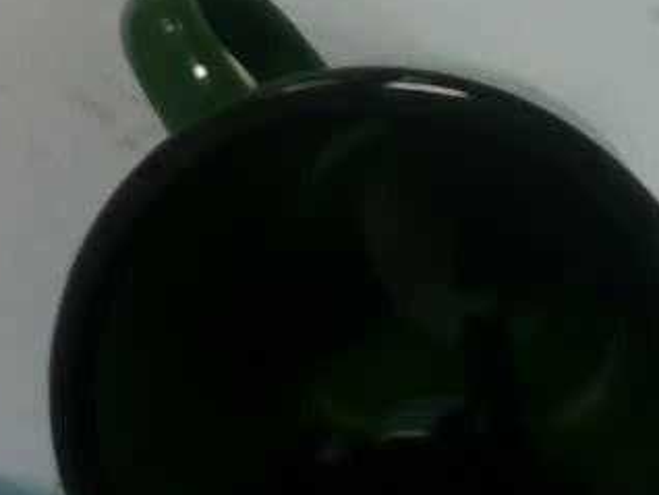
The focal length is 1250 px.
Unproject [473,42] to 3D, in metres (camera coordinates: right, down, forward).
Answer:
(0.027, -0.039, 0.235)

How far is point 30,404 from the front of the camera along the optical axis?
0.272 m

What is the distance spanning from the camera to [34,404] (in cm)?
27.1

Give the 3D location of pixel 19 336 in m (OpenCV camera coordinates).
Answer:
(-0.063, 0.018, 0.268)

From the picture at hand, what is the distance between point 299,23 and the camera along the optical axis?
24.1 cm

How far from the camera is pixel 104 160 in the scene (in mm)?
256

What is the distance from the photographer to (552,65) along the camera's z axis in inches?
9.15

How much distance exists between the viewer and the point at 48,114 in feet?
0.841

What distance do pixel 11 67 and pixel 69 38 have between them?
0.045 ft

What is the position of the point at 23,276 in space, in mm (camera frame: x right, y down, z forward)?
(-62, 6, 265)

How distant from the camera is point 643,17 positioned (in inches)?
8.93

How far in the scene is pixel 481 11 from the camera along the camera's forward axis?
233 mm

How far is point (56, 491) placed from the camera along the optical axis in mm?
275

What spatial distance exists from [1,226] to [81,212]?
1.8cm
